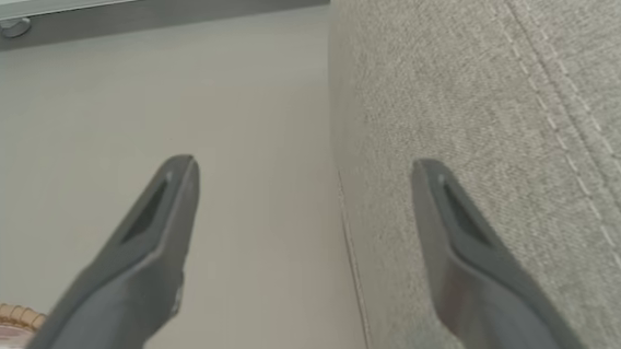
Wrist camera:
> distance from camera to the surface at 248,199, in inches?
Looks like 20.0 in.
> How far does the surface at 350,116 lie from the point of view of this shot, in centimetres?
25.4 cm or so.
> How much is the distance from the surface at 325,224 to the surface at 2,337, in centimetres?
About 26.7 cm, straight-line.
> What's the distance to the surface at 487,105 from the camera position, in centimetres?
Depth: 15.7 cm.
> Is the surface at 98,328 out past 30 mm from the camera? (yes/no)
Yes
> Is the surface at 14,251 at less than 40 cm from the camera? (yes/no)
No
